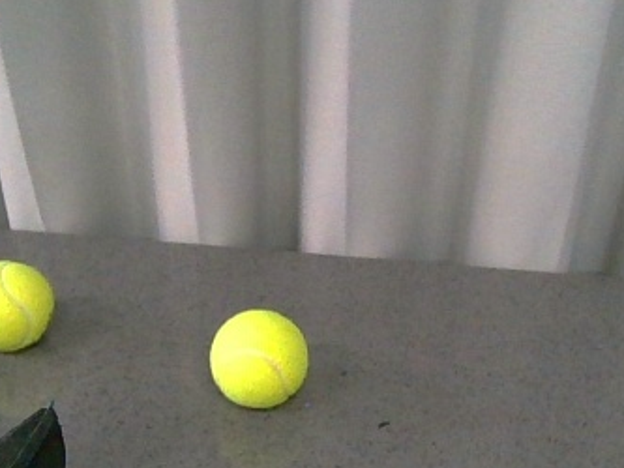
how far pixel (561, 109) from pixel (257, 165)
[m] roughly 0.272m
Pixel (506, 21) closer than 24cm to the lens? No
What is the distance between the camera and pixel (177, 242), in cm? Estimated at 73.8cm.
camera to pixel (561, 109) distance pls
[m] 0.623m, roughly.
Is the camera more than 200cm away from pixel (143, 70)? No
